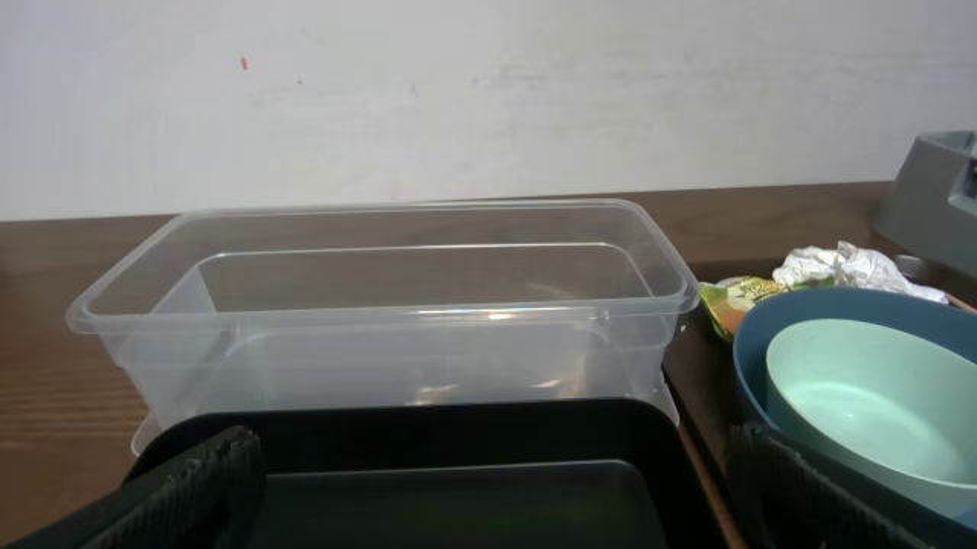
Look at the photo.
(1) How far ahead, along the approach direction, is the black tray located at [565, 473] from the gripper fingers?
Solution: About 127 mm, forward only.
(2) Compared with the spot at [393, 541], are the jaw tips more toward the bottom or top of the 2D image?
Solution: The jaw tips are closer to the top edge than the spot at [393, 541].
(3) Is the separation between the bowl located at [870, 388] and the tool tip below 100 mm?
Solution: Nope.
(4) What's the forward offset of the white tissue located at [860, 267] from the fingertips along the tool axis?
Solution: 281 mm more.
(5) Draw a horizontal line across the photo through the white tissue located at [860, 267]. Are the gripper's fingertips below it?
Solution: Yep.
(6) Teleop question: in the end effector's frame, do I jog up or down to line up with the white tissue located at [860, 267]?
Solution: For pointing at the white tissue located at [860, 267], the required vertical shift in the gripper's frame is down.
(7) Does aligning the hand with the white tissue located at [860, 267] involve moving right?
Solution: Yep.
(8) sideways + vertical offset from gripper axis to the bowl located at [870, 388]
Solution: Aligning the claw with the bowl located at [870, 388] in gripper coordinates takes 234 mm to the right and 124 mm down.
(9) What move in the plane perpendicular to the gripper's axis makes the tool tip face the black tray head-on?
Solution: Just 41 mm to the right and 148 mm down.
